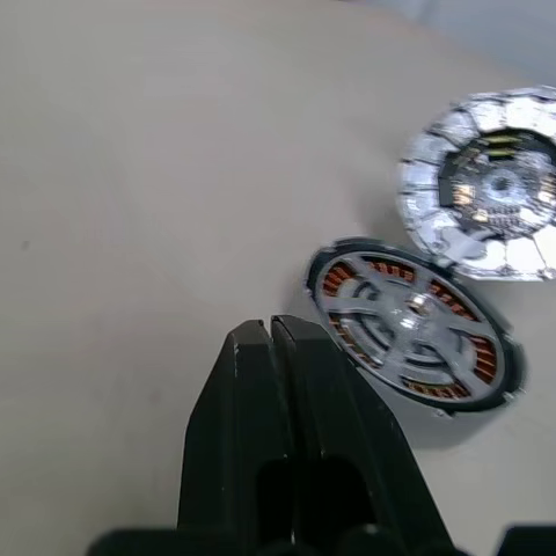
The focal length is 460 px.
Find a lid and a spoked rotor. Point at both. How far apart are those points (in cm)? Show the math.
Lid: at (496, 187), depth ≈ 19.6 cm
Spoked rotor: at (411, 328), depth ≈ 17.9 cm
Gap across the image ≈ 7.4 cm
Depth gap = 19.6 − 17.9 = 1.7 cm
Total distance = √(gap across the image² + depth gap²) = √(7.4² + 1.7²) = 7.6 cm
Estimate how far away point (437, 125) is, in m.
0.208
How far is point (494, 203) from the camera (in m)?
0.196
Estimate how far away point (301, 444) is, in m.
0.064
